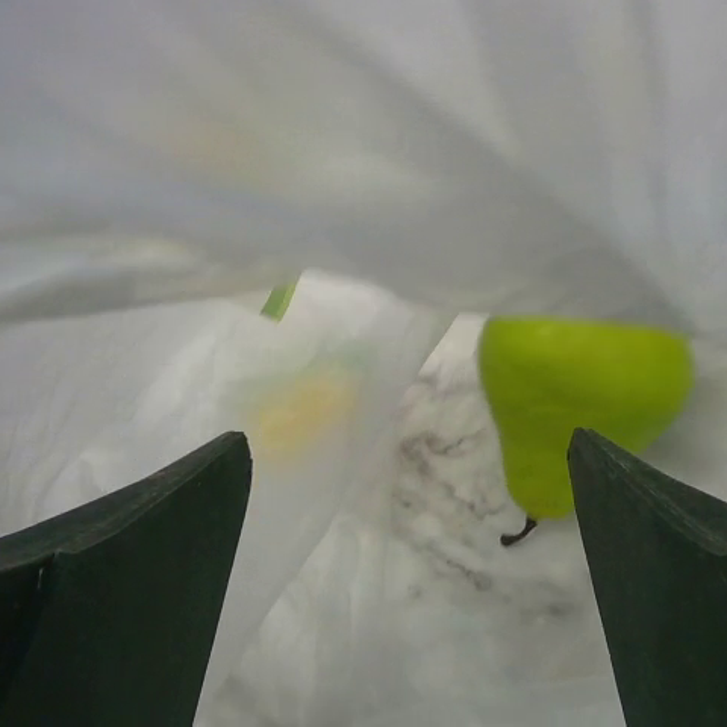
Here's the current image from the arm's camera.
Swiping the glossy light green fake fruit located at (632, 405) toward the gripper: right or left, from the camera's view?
left
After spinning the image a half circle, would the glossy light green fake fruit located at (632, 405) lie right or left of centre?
left
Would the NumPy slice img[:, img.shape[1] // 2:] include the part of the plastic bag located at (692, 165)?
yes
